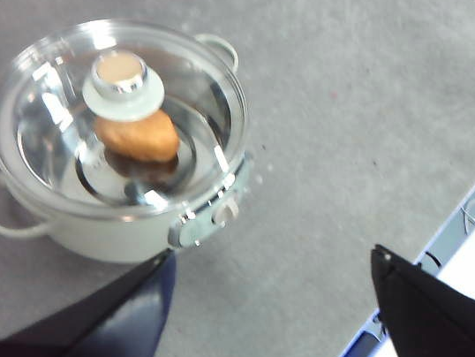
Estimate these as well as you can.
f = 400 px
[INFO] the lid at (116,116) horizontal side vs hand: left
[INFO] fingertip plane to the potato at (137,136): 0.29 metres
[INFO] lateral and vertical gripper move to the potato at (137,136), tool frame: 0.14 metres to the left; 0.03 metres down
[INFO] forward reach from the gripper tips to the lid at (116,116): 0.24 metres
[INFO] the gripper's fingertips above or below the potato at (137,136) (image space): below
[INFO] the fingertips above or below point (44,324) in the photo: above
